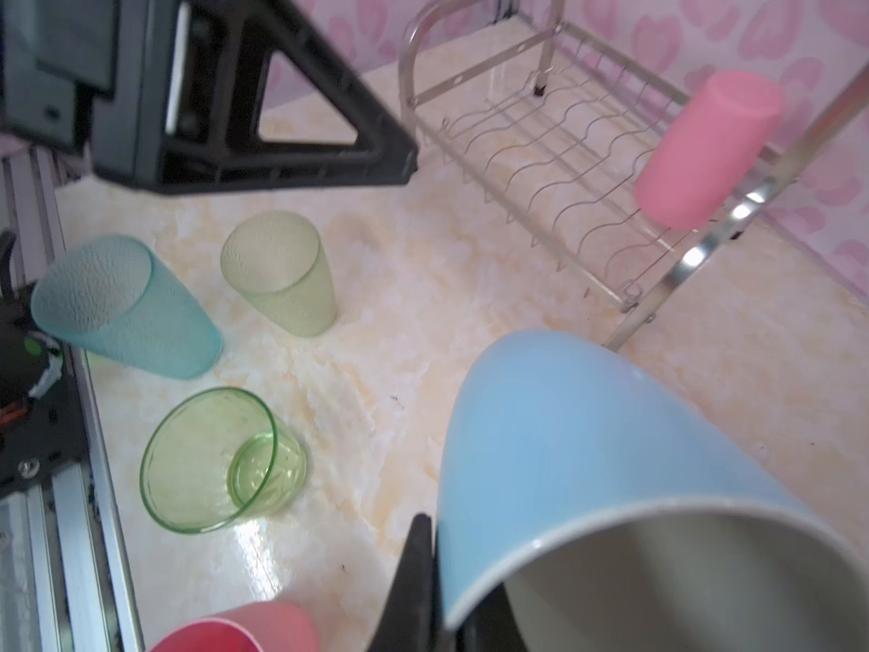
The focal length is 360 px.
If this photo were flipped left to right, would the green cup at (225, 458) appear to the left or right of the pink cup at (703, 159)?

right

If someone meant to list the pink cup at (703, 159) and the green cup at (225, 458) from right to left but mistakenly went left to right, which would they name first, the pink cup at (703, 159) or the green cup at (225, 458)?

the green cup

